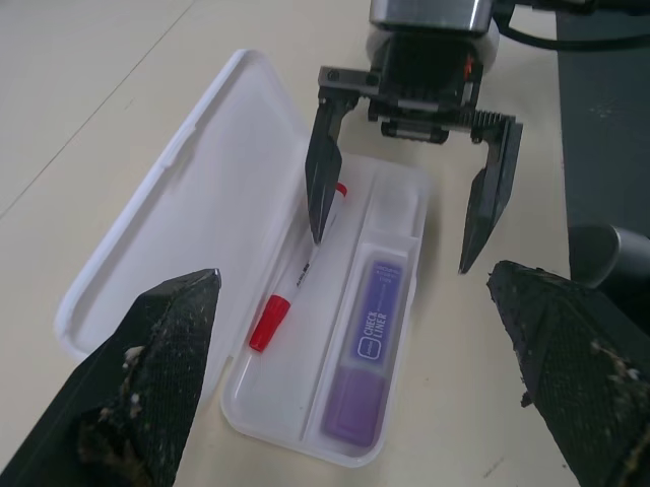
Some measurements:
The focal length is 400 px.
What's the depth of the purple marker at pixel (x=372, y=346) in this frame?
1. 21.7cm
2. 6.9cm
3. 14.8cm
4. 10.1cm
1
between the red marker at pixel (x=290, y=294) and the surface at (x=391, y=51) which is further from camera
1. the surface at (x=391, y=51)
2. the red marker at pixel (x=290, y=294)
2
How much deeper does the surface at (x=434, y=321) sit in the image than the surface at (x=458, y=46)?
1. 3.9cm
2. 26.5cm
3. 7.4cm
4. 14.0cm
3
